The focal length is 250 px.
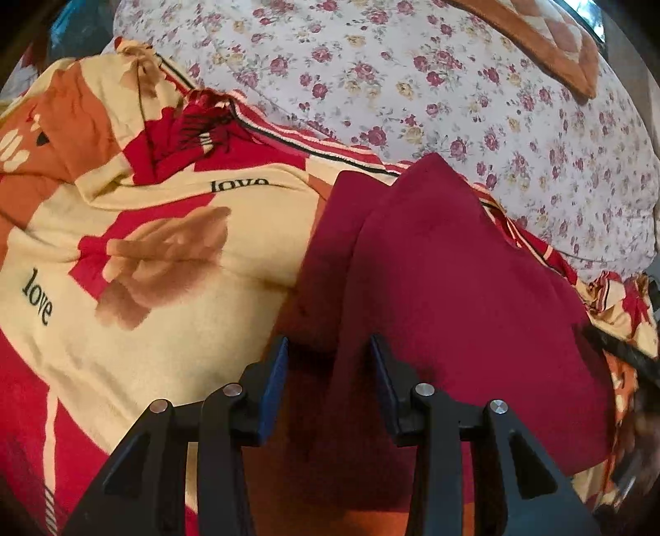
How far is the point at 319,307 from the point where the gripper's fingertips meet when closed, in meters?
0.019

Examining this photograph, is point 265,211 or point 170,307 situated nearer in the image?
point 170,307

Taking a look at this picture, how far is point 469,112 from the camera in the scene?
0.820 ft

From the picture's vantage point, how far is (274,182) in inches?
8.69

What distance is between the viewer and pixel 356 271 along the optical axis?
0.144 m

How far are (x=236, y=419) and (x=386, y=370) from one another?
0.057 meters

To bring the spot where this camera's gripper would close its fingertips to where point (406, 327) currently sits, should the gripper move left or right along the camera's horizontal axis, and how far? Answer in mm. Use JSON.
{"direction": "right", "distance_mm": 42}

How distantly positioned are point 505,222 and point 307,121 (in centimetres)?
30.1

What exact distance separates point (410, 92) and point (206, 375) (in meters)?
0.357

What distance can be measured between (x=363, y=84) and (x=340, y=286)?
271mm

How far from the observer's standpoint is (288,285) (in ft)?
0.518

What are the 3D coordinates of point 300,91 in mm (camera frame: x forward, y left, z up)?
(256, 38, 232)

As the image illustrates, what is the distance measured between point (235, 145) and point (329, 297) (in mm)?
236

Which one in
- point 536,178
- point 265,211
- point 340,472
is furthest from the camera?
point 536,178

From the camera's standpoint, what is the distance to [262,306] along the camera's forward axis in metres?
0.144

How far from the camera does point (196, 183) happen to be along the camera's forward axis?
0.676 feet

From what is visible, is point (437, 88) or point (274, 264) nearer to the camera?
point (274, 264)

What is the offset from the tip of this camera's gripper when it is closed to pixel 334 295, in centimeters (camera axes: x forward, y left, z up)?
(0.8, -0.3, 2.4)

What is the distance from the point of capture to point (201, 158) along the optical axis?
23.0 centimetres

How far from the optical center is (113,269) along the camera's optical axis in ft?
0.433

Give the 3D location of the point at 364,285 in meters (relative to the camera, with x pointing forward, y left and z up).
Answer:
(0.139, -0.019, -0.005)

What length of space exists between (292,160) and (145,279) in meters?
0.197

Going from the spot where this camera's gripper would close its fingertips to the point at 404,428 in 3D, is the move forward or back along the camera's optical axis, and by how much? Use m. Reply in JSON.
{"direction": "back", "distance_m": 0.066}

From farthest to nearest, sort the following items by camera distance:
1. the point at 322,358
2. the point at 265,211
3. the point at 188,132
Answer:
the point at 188,132, the point at 265,211, the point at 322,358

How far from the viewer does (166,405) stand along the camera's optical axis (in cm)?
6.2

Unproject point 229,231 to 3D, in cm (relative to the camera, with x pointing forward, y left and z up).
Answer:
(16.5, 7.0, 3.1)

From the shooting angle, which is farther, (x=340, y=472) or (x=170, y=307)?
(x=170, y=307)
